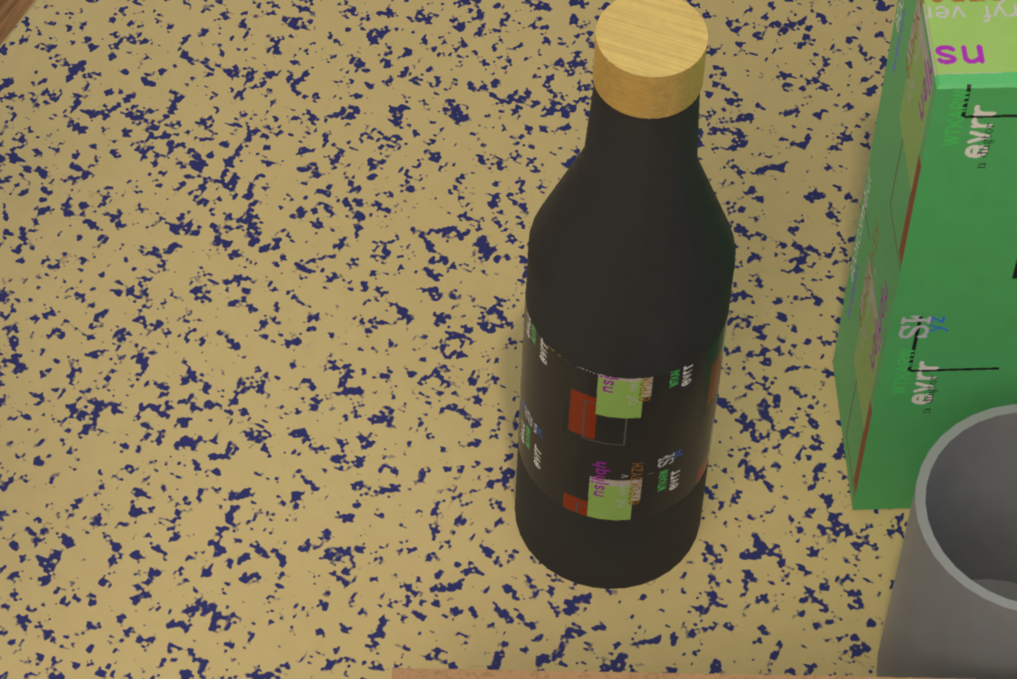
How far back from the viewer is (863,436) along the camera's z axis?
41.57 inches

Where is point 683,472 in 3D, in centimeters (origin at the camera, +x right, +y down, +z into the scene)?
(5.3, 4.1, 102.3)

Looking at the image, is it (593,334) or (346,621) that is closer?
(593,334)

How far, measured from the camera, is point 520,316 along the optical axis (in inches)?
44.30

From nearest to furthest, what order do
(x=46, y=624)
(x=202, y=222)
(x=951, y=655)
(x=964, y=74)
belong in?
1. (x=964, y=74)
2. (x=951, y=655)
3. (x=46, y=624)
4. (x=202, y=222)

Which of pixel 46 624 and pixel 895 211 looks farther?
pixel 46 624

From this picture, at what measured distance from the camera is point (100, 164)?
115.9 centimetres

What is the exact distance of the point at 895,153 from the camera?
98.1 centimetres

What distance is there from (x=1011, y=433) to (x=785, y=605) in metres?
0.10

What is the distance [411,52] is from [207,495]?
0.20m

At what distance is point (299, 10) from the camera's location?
120.2cm

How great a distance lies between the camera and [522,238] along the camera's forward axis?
1.14 metres

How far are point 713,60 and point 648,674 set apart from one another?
307 millimetres

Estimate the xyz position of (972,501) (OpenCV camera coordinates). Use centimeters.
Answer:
(14.2, 4.9, 102.4)

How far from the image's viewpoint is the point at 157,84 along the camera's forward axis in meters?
1.18

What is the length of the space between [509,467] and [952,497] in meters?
0.15

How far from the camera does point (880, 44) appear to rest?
3.938 feet
